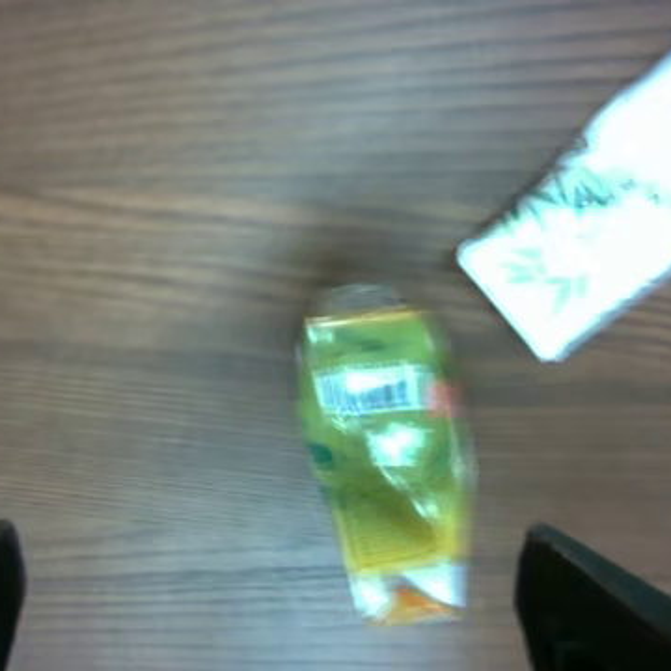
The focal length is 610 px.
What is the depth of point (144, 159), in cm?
26.9
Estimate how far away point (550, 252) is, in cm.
22.9
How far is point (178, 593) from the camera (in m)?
0.308
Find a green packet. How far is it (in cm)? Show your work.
Location: (394, 468)
Opposite edges: (313, 471), (458, 438)
Apparent size = √((458 - 313)² + (471 - 438)²) = 149 px
True size ≈ 5.7 cm
Distance from the camera = focal length × true size / apparent size = 610 × 5.7 / 149 = 23.3 cm
